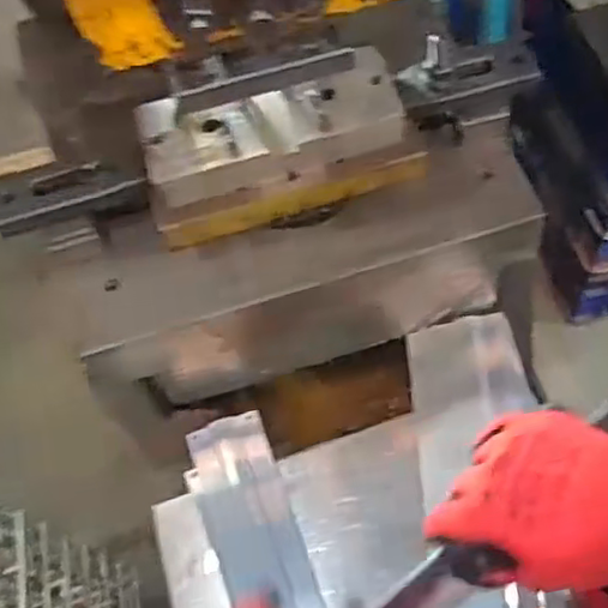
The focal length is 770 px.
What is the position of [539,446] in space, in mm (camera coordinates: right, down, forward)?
(113, 69, 356)

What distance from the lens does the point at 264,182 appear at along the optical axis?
1.891 feet

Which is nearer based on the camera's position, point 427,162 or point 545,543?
point 545,543

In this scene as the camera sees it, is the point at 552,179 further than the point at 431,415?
Yes

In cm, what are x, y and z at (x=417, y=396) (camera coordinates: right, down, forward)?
(10.1, 8.1, 66.4)

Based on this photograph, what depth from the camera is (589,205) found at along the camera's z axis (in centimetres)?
104.7

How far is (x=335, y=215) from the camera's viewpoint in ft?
1.991

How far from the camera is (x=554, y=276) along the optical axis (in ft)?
4.089

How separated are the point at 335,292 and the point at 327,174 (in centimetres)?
10.6

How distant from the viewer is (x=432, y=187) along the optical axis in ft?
2.000

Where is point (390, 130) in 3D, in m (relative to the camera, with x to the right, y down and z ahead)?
(0.068, -0.134, 0.589)

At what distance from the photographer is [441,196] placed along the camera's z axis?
0.615 metres

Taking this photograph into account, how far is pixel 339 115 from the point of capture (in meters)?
0.585

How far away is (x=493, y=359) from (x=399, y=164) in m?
0.191

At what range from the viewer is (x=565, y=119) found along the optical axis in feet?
3.399

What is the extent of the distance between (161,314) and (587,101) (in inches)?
25.46

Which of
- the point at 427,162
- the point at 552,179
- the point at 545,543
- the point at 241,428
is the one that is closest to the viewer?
the point at 545,543

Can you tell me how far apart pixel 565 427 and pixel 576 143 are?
76.3 centimetres

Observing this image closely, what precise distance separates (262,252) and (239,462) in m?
0.189

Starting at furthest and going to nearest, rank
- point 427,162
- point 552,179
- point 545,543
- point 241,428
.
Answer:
point 552,179 → point 241,428 → point 427,162 → point 545,543

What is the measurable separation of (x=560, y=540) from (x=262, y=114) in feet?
1.228

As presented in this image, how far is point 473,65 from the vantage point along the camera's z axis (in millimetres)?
583
